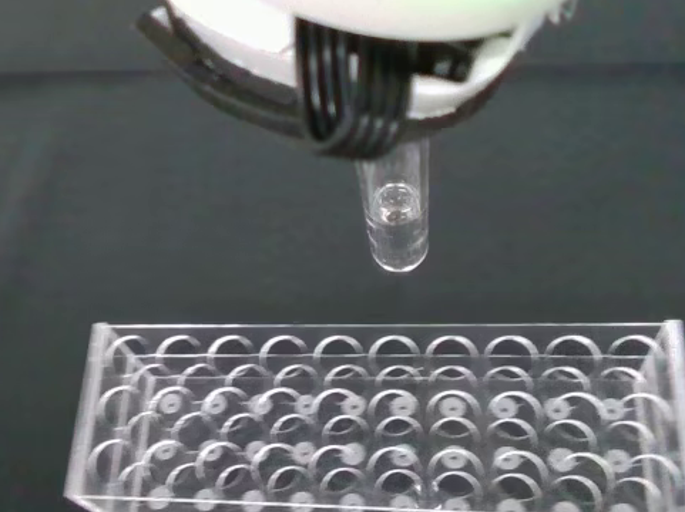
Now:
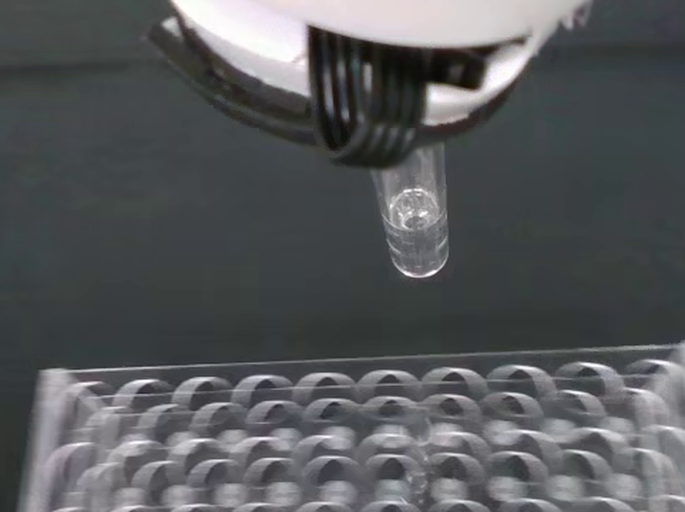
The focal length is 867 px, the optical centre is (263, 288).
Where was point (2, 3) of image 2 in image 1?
[72, 14]
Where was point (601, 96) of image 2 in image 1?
[612, 110]
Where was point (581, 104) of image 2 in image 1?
[593, 117]
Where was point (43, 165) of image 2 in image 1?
[100, 157]
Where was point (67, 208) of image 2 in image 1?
[119, 195]
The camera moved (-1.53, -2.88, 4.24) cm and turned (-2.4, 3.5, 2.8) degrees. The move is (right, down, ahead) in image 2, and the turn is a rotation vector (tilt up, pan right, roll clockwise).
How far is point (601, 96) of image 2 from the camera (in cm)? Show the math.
Same point in image 1: (612, 110)
Lens distortion: small
With the camera's turn undone = (612, 110) rotated by (2.4, -3.5, -2.8) degrees = (545, 61)
Parallax in x = 545 - 601 = -56 px
Pixels from centre = 545 - 263 = 282 px
Depth = (focal length · move right - pixels from centre · move ahead) / parallax = (867 · (-1.53) - 282 · 4.24) / (-56) = (-1326.51 - 1195.68) / (-56) = -2522.19 / (-56) = 45.0 cm
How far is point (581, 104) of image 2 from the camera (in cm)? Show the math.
Same point in image 1: (593, 117)
Lens distortion: small
With the camera's turn undone = (593, 117) rotated by (2.4, -3.5, -2.8) degrees = (527, 68)
Parallax in x = 527 - 581 = -54 px
Pixels from centre = 527 - 263 = 264 px
Depth = (focal length · move right - pixels from centre · move ahead) / parallax = (867 · (-1.53) - 264 · 4.24) / (-54) = (-1326.51 - 1119.36) / (-54) = -2445.87 / (-54) = 45.3 cm
